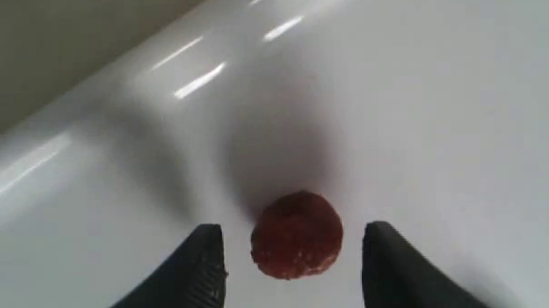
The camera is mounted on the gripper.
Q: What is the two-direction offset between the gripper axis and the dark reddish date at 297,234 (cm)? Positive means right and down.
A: [0.0, -0.7]
